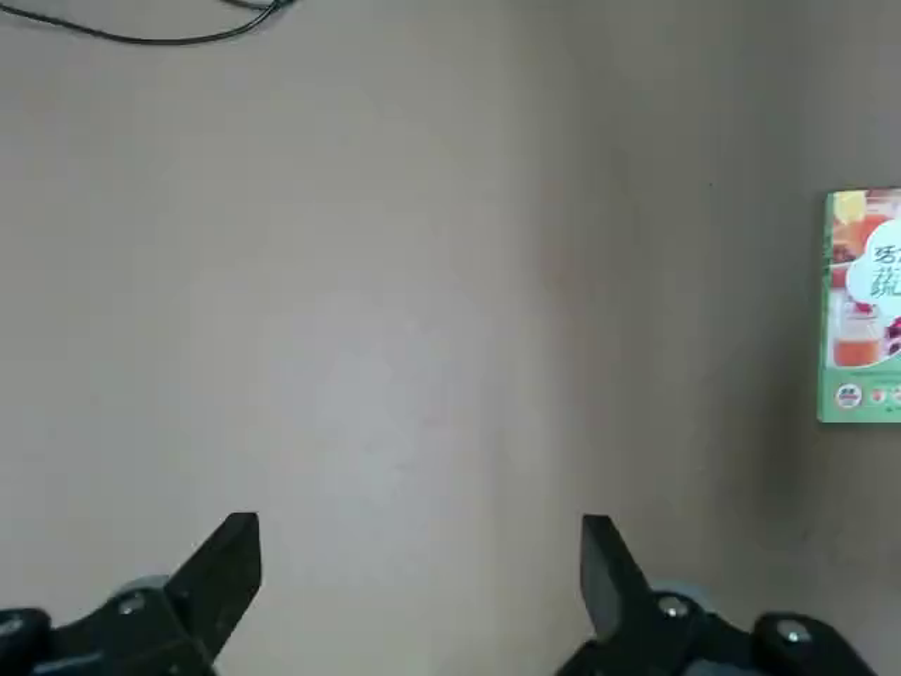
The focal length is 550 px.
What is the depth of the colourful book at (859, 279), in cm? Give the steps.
Real size ≈ 23.8 cm
Edges: (859, 190), (859, 421)
Size in pixels = 421 − 190 = 231 px
Depth = focal length × real size ÷ size in pixels = 550 × 23.8 ÷ 231 = 56.7 cm
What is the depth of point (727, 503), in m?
0.600
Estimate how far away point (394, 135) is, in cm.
57.0
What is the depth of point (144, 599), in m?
0.098
